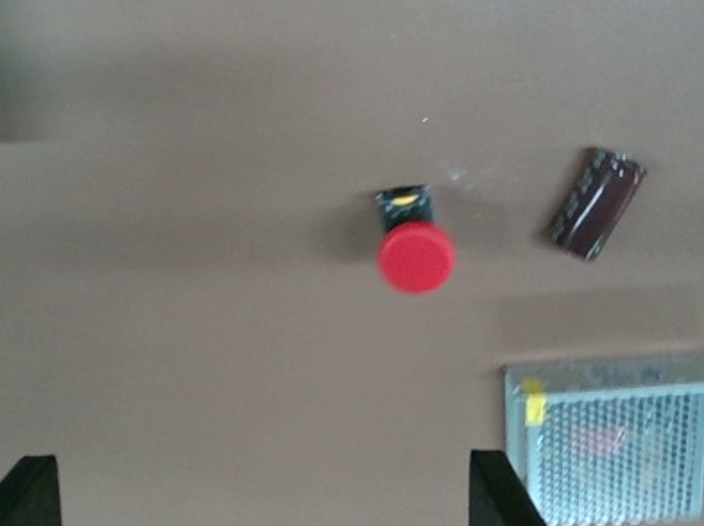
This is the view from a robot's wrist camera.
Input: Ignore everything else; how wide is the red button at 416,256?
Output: 3.8 centimeters
